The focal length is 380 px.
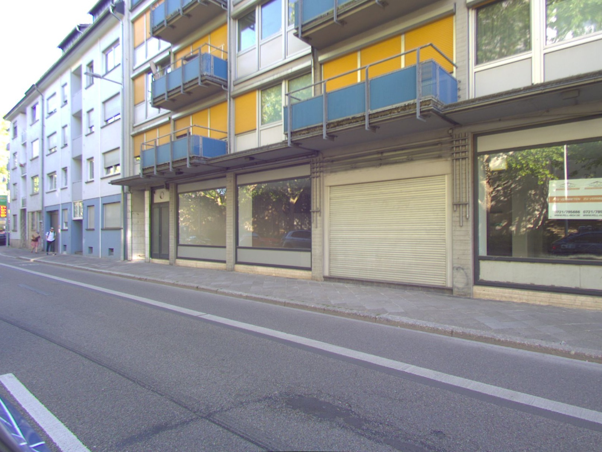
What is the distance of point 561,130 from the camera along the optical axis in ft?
22.3

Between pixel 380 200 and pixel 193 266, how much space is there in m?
8.55

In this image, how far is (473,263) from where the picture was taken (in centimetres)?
772

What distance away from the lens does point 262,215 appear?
63.8 feet

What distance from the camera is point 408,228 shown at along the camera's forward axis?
28.9 ft

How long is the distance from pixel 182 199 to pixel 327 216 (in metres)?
8.14

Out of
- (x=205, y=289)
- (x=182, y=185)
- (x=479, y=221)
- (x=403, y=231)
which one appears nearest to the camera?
(x=479, y=221)

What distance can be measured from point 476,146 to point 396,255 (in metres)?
2.92

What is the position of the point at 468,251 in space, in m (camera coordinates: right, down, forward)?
(3.49, 0.51, 7.80)

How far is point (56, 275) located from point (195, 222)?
5.50m

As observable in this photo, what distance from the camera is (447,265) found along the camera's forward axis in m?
8.17

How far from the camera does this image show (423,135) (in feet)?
27.7

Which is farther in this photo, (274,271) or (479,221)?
(274,271)

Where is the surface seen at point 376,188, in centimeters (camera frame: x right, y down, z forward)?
(190, -93, 946)

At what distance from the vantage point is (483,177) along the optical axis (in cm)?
801

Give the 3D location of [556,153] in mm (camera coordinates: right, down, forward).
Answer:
(5249, -1447, 7652)

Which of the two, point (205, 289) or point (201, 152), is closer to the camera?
point (205, 289)

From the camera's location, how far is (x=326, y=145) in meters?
9.78

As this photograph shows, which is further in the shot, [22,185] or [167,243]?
[22,185]

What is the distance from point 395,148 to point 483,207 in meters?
2.34

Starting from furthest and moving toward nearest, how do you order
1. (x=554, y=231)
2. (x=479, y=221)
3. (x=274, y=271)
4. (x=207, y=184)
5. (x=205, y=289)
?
(x=554, y=231)
(x=207, y=184)
(x=274, y=271)
(x=205, y=289)
(x=479, y=221)

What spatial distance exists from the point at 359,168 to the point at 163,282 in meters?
6.92

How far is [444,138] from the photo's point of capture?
27.1ft
